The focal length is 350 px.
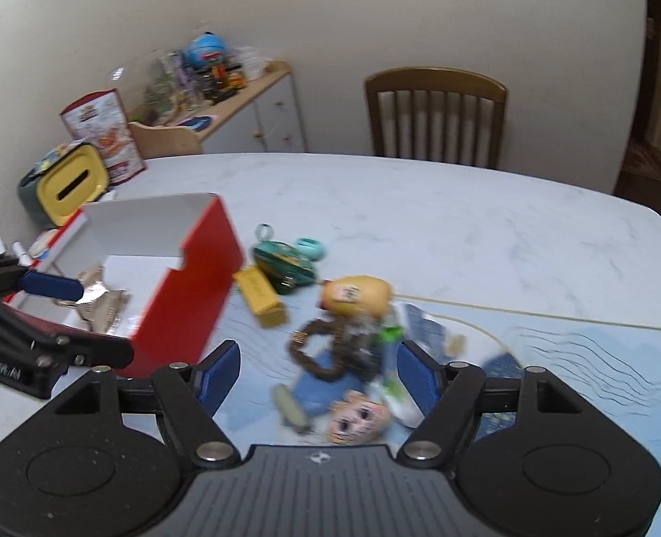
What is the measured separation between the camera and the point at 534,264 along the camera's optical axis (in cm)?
40.0

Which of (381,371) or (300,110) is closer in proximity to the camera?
(381,371)

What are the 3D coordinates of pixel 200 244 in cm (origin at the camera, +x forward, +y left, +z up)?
(36.3, 14.0, 2.6)

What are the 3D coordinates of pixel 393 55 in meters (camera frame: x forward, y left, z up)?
(1.012, -0.215, 0.709)

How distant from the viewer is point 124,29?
75.7cm

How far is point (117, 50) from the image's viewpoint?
0.77m

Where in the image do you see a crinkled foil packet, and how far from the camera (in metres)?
(98, 302), 0.395 metres

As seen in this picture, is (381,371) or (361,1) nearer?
(381,371)

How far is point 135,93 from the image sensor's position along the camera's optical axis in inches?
31.67

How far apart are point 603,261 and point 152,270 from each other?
0.65 meters

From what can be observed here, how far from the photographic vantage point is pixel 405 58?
1.01 metres

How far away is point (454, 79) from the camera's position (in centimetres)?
91.4

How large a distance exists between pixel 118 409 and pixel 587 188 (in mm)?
1516

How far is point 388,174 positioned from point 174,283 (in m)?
0.40

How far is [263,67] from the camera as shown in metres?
1.08

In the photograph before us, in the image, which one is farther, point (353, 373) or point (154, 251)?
point (154, 251)

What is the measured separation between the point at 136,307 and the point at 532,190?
2.066 ft

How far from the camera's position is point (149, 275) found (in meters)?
0.48
